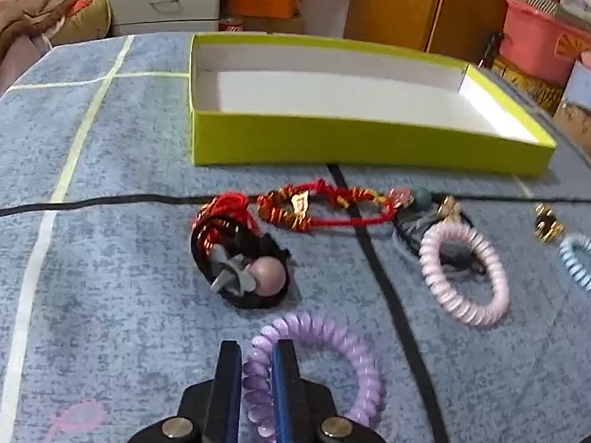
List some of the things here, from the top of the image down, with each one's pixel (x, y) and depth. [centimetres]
- cardboard box: [295, 25], 141.6 cm
- cardboard box: [256, 98], 26.9 cm
- red beaded bracelet: [286, 207], 19.1 cm
- gold hair claw clip: [450, 209], 18.3 cm
- gold hair claw clip: [548, 227], 19.7 cm
- black hair tie: [235, 260], 14.6 cm
- pink spiral hair tie: [465, 311], 14.9 cm

